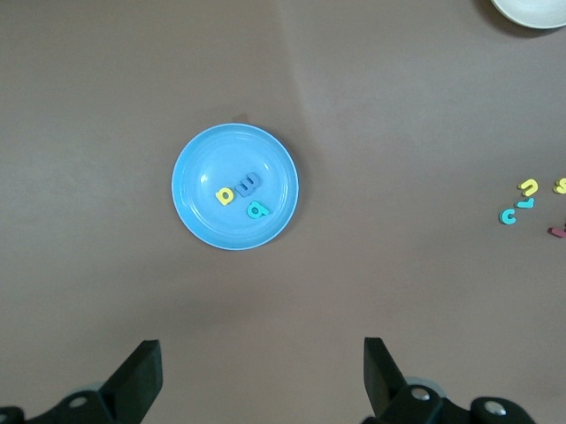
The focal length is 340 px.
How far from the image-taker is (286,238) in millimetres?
568

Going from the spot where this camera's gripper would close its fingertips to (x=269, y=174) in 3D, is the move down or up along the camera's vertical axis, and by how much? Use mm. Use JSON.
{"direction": "up", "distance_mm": 128}

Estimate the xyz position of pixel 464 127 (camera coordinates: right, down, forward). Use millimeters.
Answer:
(285, -141, 543)

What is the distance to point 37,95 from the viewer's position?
1.778 feet

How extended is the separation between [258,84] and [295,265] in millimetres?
298

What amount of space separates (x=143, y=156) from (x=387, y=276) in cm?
44.8

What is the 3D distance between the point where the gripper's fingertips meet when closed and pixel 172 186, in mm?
417

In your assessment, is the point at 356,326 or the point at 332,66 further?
the point at 356,326

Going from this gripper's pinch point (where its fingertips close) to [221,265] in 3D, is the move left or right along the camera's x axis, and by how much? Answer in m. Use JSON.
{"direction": "left", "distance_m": 0.097}

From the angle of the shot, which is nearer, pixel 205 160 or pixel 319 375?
pixel 205 160

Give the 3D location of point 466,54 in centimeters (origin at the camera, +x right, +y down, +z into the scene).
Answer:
(28.2, -25.2, 52.9)

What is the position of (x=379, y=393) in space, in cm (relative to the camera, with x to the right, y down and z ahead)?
(3.4, 6.4, 12.3)

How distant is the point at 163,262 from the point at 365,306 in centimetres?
35.0

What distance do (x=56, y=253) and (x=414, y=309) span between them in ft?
2.018

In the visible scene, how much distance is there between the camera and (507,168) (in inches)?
21.65

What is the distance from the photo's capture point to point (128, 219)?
0.566 m

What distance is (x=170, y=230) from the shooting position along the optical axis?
1.864 feet

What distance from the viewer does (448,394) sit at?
1.974 feet

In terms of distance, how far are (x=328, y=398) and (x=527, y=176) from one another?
1.656ft

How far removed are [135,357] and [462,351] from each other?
0.614 meters

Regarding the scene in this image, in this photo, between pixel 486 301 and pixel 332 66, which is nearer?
pixel 332 66

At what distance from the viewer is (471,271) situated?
572 millimetres

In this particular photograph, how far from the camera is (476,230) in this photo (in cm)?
56.3

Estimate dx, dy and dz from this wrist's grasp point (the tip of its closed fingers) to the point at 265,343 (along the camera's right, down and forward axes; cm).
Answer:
(-2.4, 15.8, 42.8)

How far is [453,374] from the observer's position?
59.7 centimetres
